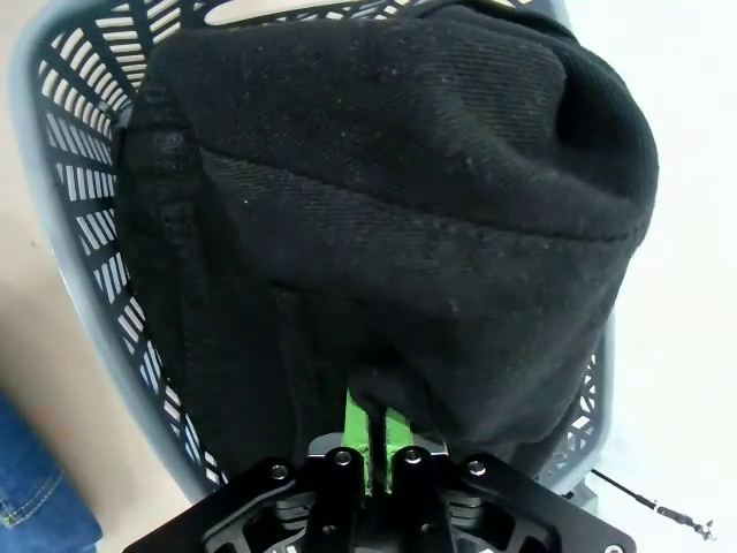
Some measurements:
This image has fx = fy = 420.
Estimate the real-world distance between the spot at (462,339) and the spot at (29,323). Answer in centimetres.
24.1
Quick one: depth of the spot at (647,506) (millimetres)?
1314
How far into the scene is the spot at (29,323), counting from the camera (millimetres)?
189
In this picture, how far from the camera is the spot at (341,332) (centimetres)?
12.7
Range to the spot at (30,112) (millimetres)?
83
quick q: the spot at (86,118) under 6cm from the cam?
nope
